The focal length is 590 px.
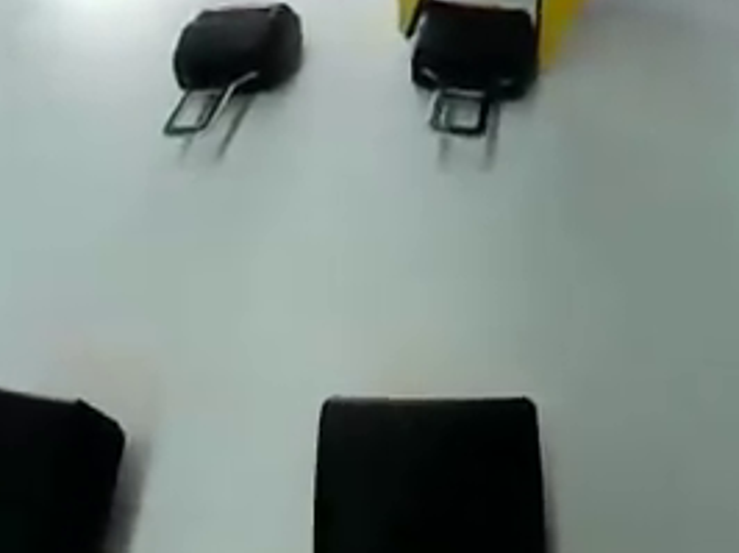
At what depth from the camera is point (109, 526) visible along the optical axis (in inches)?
5.45

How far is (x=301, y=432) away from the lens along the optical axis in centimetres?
15.2

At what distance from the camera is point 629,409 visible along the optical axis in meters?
0.148

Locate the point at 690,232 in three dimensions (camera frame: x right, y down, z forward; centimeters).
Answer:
(11.1, -1.7, 18.3)

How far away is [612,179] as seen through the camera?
19.9cm

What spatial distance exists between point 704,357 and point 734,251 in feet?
0.159

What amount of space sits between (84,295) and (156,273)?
0.091 feet

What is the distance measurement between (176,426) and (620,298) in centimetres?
13.7

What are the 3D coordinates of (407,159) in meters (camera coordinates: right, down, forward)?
(0.013, -0.042, 0.209)

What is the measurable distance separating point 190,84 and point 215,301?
113mm

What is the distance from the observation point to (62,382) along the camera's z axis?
16.6 centimetres

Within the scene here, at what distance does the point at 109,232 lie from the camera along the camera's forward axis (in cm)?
20.1

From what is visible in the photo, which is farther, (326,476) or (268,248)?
(268,248)

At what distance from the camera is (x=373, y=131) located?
0.719 feet

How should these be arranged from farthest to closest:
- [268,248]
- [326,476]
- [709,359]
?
[268,248] → [709,359] → [326,476]

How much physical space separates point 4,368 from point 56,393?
0.027 meters

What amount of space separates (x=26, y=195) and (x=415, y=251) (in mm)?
166

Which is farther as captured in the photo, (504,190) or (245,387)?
(504,190)

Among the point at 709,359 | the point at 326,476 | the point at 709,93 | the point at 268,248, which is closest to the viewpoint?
the point at 326,476

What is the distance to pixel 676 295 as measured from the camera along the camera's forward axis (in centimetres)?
16.9

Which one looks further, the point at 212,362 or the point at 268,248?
the point at 268,248

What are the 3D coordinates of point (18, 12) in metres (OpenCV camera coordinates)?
(-0.258, -0.196, 0.343)

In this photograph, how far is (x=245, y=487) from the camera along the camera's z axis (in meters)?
0.144
